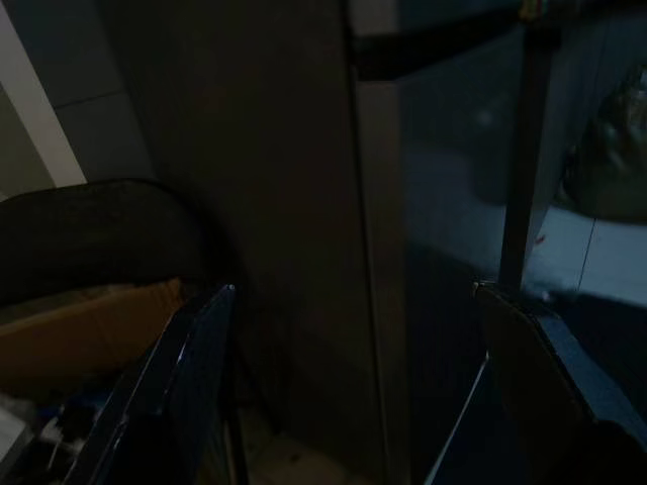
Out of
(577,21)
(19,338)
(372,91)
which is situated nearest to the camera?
(372,91)

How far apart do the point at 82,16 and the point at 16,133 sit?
0.233m

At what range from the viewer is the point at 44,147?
0.699 meters

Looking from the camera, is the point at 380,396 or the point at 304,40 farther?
the point at 380,396

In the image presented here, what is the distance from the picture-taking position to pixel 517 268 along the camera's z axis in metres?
1.134

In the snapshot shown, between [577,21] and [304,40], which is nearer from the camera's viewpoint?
[304,40]

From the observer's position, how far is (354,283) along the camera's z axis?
1.876ft

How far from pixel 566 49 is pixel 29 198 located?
1151 millimetres

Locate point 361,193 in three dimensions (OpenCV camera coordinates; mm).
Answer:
(44, -50, 490)

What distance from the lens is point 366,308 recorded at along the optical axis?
58.0 centimetres

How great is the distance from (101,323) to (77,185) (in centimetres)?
23.4

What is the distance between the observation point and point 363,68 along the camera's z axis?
413 mm

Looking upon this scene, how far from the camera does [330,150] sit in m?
0.487

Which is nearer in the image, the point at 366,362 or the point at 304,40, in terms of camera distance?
the point at 304,40

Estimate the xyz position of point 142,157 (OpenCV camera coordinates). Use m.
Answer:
(-0.329, -0.143, 0.751)

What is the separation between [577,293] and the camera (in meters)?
1.190

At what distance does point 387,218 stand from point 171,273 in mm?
373

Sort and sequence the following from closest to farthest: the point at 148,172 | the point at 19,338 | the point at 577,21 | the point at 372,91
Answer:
the point at 372,91, the point at 19,338, the point at 148,172, the point at 577,21

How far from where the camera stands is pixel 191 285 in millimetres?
660

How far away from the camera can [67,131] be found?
658 mm

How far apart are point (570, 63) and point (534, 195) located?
1.178 ft

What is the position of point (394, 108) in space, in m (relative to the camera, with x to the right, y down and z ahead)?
(0.071, -0.127, 0.415)

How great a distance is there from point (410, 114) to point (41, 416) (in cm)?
65.1
